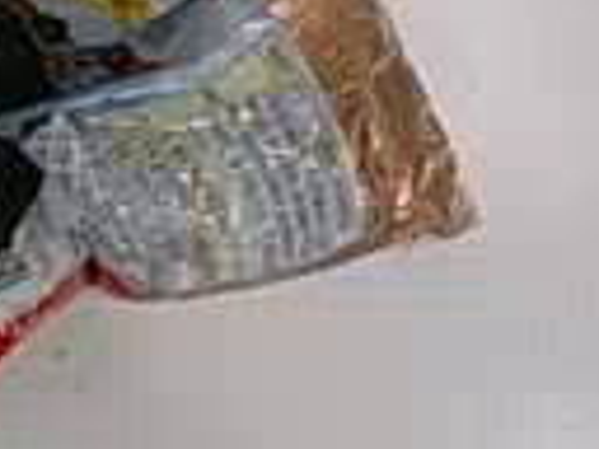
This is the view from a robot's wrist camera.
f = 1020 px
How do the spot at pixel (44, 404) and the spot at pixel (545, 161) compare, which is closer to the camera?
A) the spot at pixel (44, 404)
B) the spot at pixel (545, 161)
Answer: A
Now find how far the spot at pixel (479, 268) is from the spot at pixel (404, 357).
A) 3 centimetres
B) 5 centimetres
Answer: B
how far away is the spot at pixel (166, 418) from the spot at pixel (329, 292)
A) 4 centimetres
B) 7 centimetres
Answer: B
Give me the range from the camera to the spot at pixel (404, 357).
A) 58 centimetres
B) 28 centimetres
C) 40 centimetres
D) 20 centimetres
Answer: C
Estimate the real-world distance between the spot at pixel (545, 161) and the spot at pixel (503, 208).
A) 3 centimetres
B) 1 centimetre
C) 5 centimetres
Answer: A
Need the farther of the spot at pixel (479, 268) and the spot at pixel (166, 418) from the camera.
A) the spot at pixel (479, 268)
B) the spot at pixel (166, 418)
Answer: A
